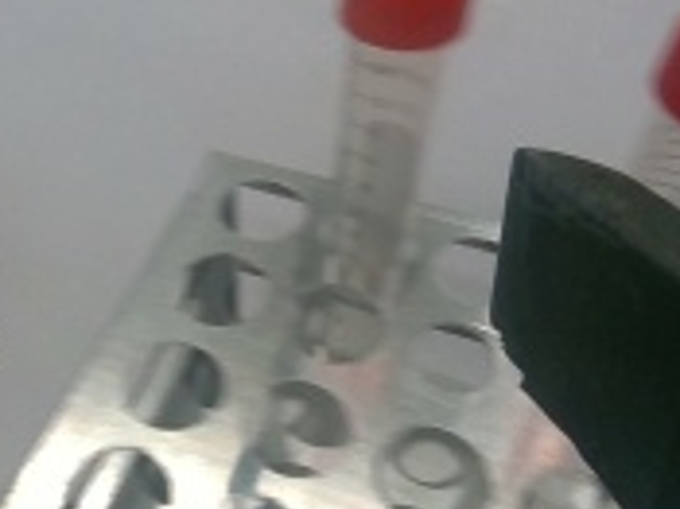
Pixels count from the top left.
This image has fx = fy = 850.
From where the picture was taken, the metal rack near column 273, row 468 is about 6 inches away.
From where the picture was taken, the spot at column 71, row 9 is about 14 inches away.
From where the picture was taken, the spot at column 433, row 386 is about 6 inches away.
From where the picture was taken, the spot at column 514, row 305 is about 4 inches away.
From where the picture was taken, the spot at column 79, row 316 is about 10 inches away.
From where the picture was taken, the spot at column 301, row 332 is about 6 inches away.
